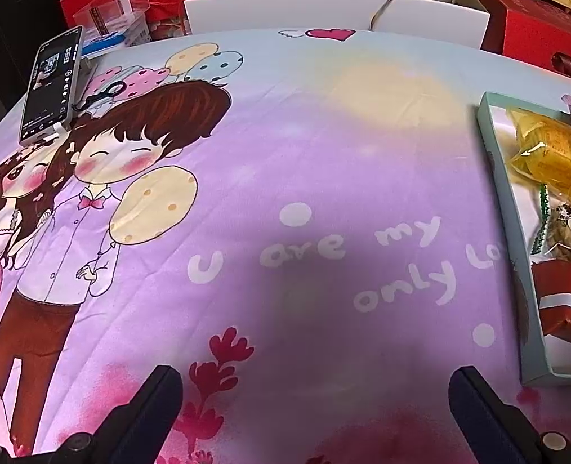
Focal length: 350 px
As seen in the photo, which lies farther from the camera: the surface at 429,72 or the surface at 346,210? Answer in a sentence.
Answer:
Between the surface at 429,72 and the surface at 346,210, the object deeper in the scene is the surface at 429,72.
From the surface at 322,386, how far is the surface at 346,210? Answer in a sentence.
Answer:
A string stretched from the surface at 322,386 to the surface at 346,210 would measure 107 millimetres.
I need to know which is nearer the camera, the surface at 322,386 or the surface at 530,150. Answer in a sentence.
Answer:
Checking the surface at 322,386 against the surface at 530,150, the one with less depth is the surface at 322,386.
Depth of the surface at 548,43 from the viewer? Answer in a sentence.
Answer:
Seen from the camera, the surface at 548,43 lies at a depth of 349 millimetres.
